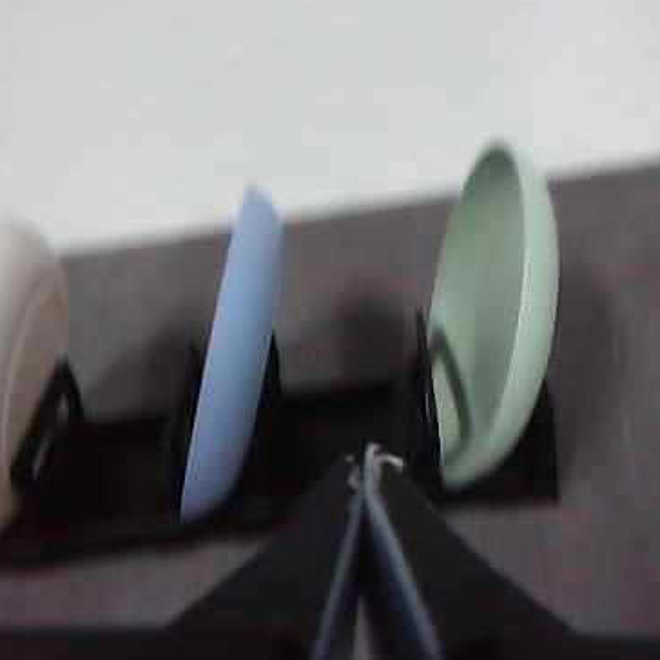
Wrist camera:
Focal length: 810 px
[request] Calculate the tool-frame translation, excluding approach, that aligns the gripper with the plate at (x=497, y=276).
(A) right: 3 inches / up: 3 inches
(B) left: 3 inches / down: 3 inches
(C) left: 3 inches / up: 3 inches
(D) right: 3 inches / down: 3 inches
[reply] D
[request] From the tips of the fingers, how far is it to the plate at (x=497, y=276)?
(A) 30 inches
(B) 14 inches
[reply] B
